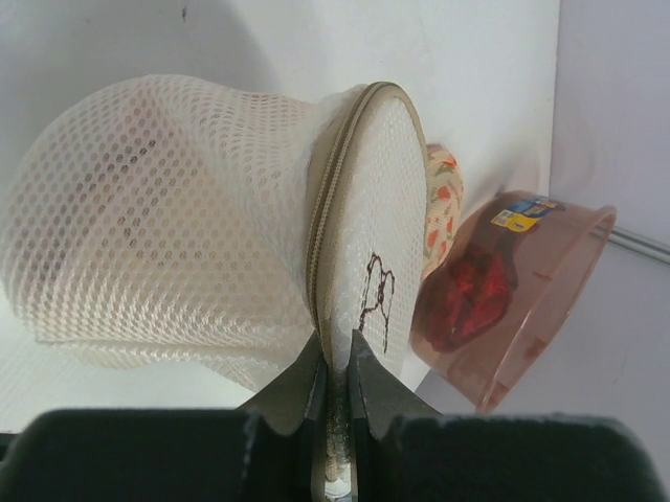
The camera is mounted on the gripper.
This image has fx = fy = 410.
**How far from the camera would you say point (498, 89) is? Roughly is fine. Spell it out.**
Fifty centimetres.

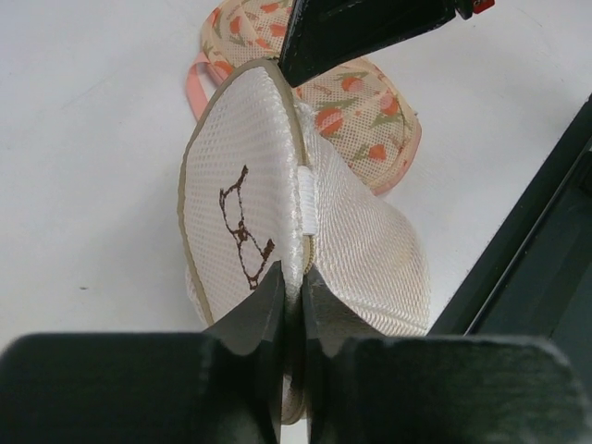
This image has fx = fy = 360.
**How far from the camera would you say point (140, 232) is? Roughly is fine. Spell it out.**
Thirty-five centimetres.

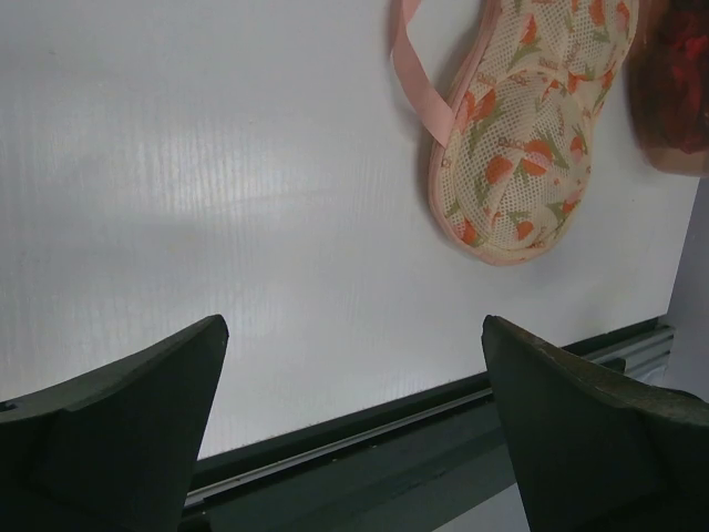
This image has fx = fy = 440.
**How far from the camera would you say point (358, 214) is? Roughly is fine. Spell it out.**
Thirty-one centimetres.

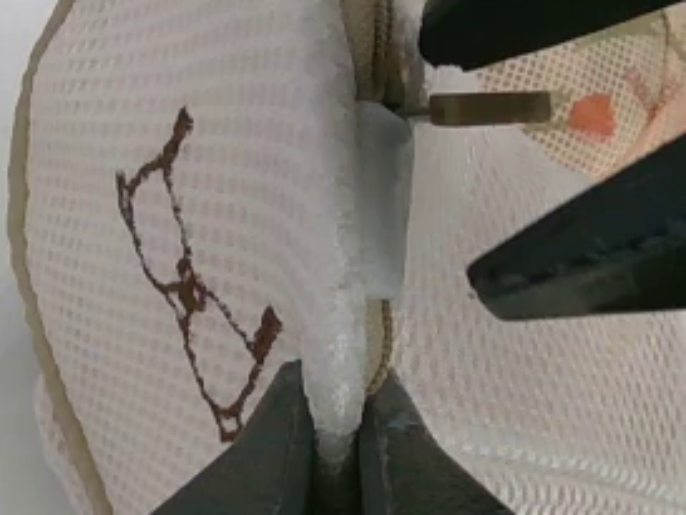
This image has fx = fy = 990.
**How far from the camera would you say point (451, 478) is? Roughly is fine. Spell it out.**
Ten centimetres.

